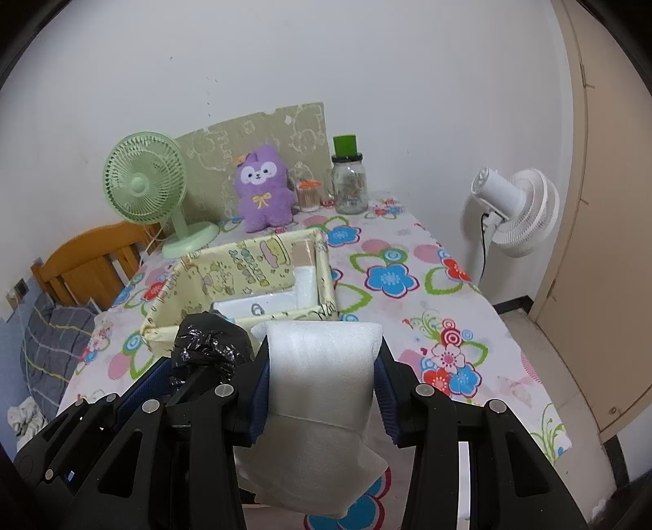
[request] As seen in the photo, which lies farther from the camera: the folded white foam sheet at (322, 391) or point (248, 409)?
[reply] The folded white foam sheet at (322, 391).
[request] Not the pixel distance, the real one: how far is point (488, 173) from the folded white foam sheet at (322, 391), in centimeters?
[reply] 69.1cm.
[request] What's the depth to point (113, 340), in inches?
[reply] 12.8in.
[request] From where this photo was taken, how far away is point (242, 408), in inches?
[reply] 2.8in.
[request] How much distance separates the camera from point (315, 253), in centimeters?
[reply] 30.3cm.
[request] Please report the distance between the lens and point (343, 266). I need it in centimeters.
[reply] 40.7cm.
